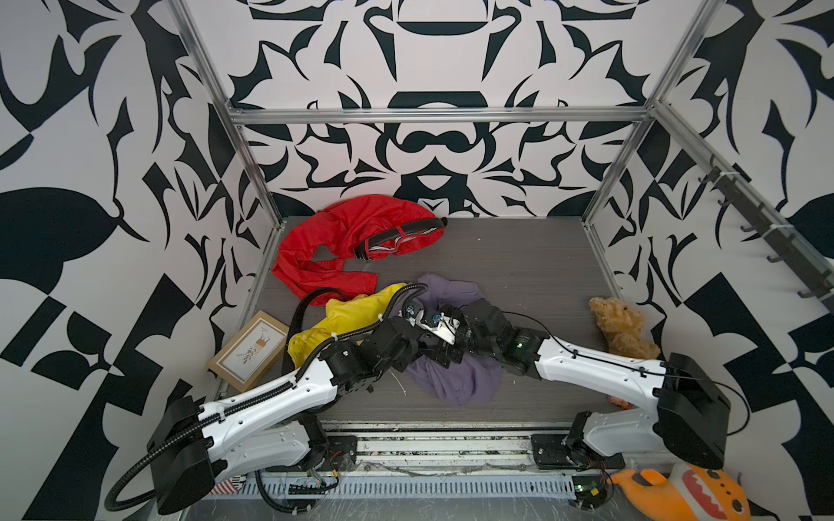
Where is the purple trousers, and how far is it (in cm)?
(474, 378), 79.1 cm
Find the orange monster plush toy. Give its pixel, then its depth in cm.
(687, 492), 64.9 cm
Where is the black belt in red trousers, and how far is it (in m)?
(362, 251), 1.031 m
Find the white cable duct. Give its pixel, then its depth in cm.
(397, 486), 71.7 cm
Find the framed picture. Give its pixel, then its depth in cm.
(248, 353), 89.5 cm
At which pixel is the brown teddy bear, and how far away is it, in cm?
(621, 324), 87.7 cm
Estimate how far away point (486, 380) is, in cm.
81.1
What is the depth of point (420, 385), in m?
0.838
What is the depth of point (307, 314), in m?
0.980
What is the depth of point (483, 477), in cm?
72.9
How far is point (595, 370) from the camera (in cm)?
50.5
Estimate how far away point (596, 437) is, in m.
0.620
